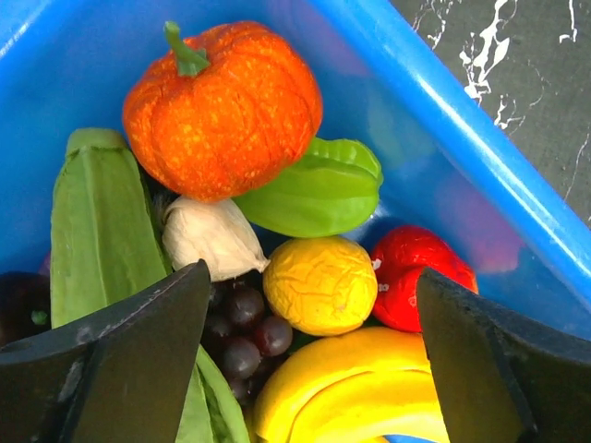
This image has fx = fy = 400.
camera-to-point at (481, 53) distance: 23.9cm
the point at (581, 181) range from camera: 25.1cm
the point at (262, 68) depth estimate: 14.4cm
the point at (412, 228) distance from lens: 21.8cm
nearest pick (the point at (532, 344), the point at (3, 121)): the point at (532, 344)
